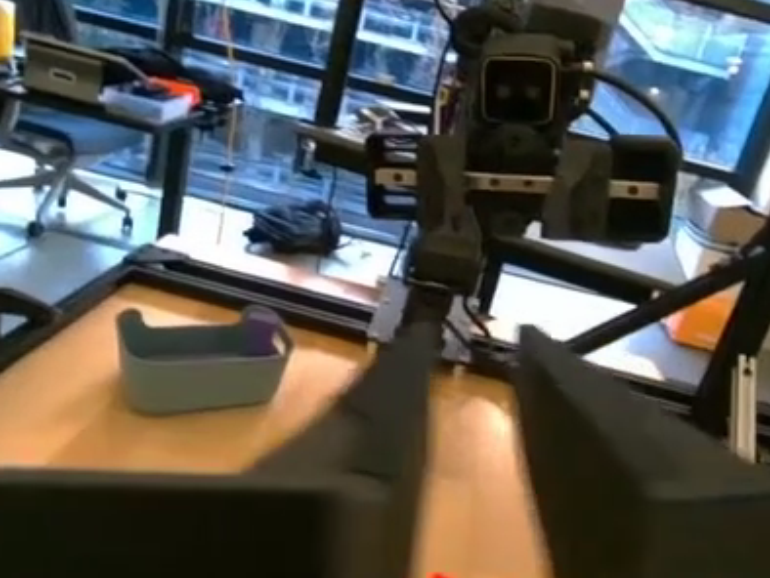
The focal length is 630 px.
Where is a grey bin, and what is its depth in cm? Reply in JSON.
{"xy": [196, 370], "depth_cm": 55.3}
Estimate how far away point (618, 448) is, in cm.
6.4
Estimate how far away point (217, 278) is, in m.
0.811
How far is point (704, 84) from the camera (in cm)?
334.3
